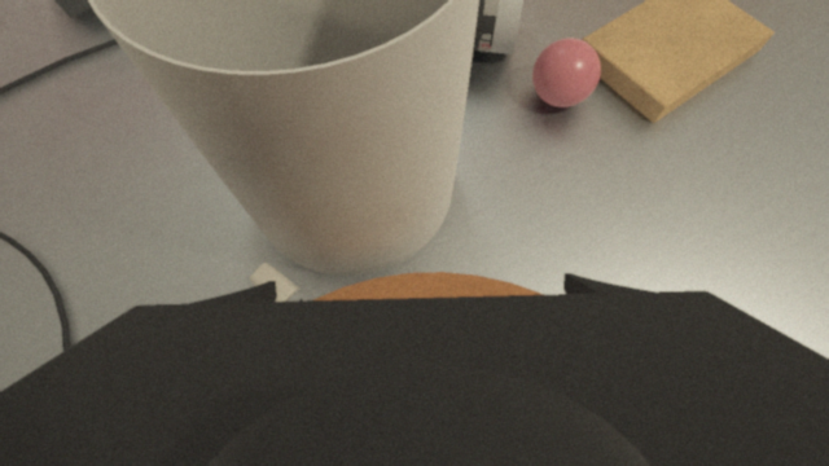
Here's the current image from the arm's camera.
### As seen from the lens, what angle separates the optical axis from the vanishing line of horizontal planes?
65 deg

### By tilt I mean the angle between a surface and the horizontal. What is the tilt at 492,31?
83 deg

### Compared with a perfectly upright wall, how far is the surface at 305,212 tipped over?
1 deg

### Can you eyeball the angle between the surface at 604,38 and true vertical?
90 deg

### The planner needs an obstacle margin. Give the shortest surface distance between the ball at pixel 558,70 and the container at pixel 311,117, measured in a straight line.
0.071 m

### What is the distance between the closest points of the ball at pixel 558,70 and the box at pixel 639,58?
0.014 m

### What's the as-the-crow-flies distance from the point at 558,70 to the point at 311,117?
0.202 m

